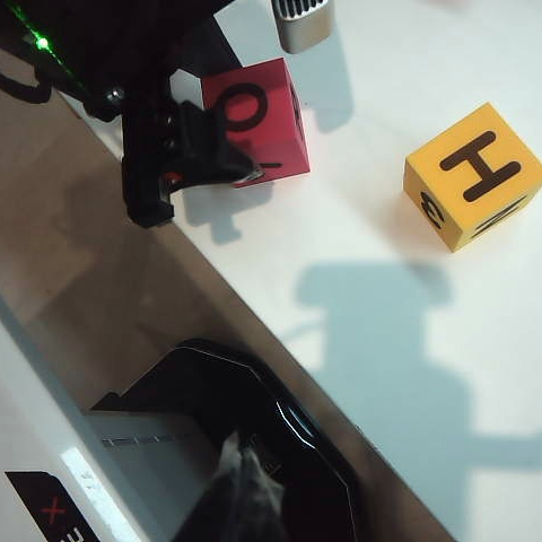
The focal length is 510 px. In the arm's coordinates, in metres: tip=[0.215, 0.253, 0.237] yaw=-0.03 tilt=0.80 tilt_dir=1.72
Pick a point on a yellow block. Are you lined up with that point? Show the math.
Yellow block: at (475, 174)
Where the gripper would land if lowered straight down: (344, 419)
Offset right in the image: about 0.071 m
Offset up in the image: about 0.123 m
Image right, in the arm's axes = (cos(yaw), sin(yaw)) = (cos(-0.03), sin(-0.03)) = (1.000, -0.030)
Image up, in the arm's axes = (-sin(yaw), cos(yaw)) = (0.030, 1.000)
Move = offset right * image right + offset up * image up = 0.071 * (1.000, -0.030) + 0.123 * (0.030, 1.000) = (0.075, 0.121) m
Target = tip + move = (0.215, 0.253) + (0.075, 0.121) = (0.290, 0.374) m
Length of the move = sqrt(0.075^2 + 0.121^2) = 0.142 m
Lined up (within 0.02 m)? 0.142 >= 0.02, so no
